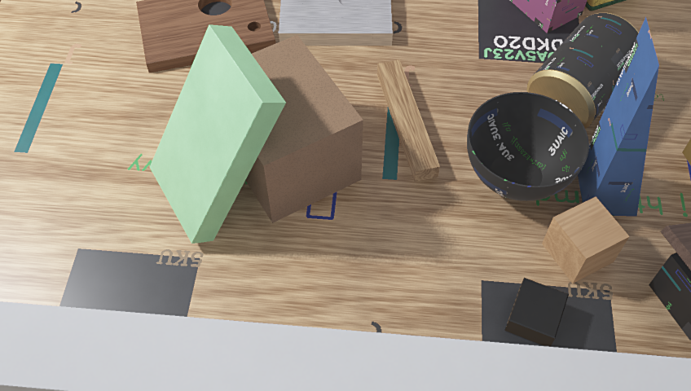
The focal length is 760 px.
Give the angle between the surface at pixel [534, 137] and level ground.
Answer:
51 degrees
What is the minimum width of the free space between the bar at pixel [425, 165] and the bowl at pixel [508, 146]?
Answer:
3.0 centimetres
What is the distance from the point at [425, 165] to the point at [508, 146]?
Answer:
9.1 centimetres
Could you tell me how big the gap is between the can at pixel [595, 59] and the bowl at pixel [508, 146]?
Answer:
1.7 centimetres
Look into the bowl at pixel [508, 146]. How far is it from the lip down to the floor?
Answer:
5.8 centimetres
